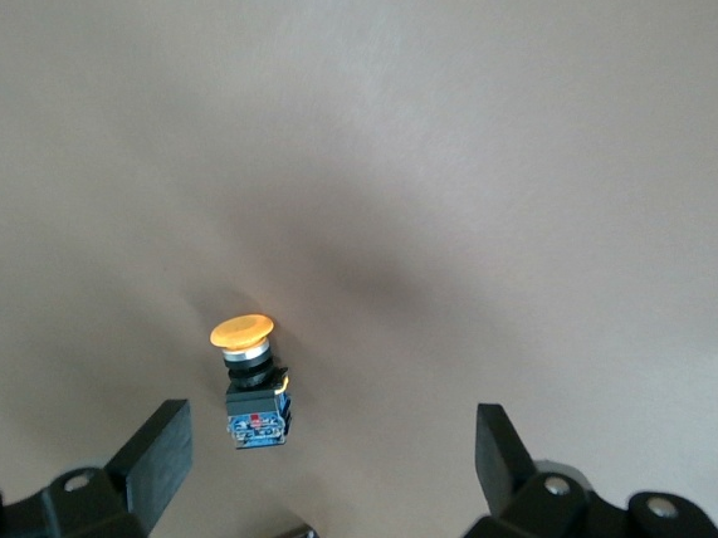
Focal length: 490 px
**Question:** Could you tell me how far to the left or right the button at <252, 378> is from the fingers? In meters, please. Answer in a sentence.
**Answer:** The TCP must translate sideways to align with the button at <252, 378>, by 0.062m to the left.

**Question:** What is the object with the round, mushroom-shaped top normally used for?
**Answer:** Being pressed to operate a switch

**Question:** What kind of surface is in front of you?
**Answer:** It is a plain, smooth, greyish-beige surface with soft shadows on it.

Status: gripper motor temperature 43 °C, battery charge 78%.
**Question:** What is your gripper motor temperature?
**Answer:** My gripper motor temperature is 43 °C.

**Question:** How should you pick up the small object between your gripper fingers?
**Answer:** Close the fingers gently around the sides of its body, and avoid pressing down on its top.

